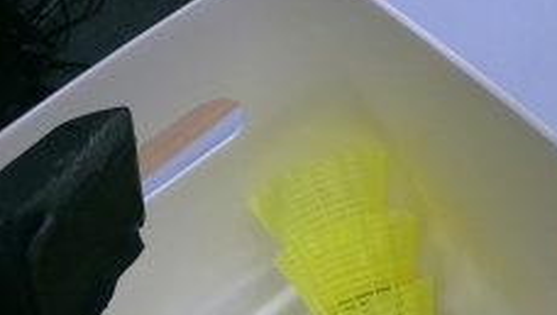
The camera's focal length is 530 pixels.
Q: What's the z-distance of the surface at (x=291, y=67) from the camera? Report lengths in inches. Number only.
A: 7.8
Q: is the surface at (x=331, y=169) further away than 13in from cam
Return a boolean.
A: False
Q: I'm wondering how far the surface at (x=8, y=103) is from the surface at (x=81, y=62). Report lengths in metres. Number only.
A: 0.235
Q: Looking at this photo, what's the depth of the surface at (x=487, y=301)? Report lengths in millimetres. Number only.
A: 227
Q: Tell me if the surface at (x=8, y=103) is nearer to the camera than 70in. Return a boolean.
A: True
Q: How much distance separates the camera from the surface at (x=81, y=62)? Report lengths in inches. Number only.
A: 57.8
